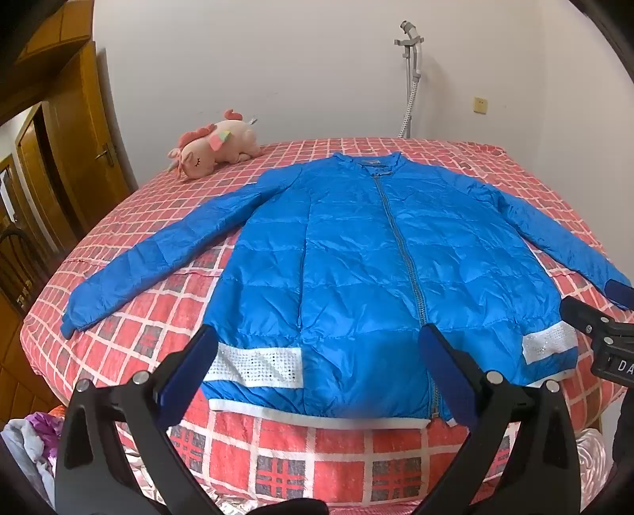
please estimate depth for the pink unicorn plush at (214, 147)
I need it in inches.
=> 24.6 inches.
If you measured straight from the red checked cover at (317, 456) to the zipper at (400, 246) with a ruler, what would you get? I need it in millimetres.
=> 255 millimetres.
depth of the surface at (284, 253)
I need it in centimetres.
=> 31.1 centimetres.
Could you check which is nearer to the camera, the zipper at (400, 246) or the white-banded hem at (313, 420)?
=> The white-banded hem.
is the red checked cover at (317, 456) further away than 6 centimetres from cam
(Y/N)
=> Y.
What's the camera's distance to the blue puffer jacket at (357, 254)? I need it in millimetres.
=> 298 millimetres.
